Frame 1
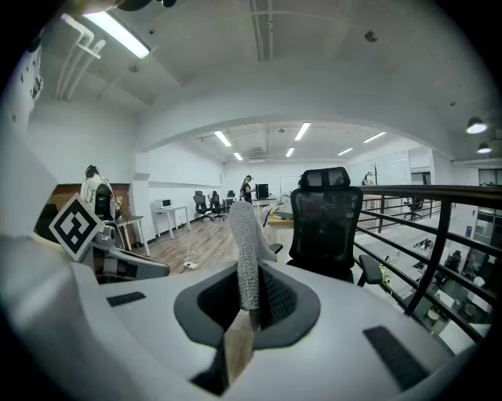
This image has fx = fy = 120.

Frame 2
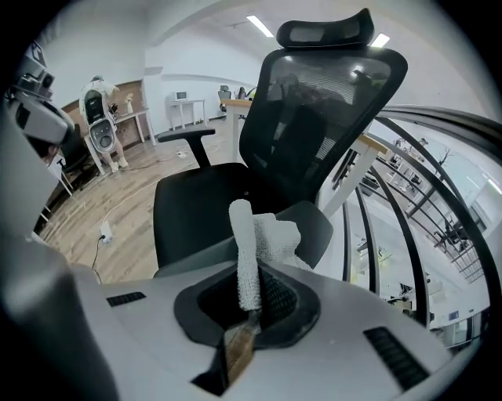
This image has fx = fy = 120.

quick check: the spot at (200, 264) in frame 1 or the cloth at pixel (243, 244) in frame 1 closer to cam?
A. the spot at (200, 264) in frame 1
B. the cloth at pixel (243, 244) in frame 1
B. the cloth at pixel (243, 244) in frame 1
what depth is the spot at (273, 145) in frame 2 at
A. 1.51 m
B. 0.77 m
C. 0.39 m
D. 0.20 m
C. 0.39 m
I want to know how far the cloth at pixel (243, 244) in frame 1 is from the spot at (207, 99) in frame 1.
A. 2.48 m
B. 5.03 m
A. 2.48 m
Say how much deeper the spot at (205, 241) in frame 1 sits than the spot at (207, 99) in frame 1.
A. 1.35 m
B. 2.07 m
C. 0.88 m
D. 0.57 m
C. 0.88 m
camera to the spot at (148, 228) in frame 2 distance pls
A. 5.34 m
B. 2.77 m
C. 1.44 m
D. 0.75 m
D. 0.75 m
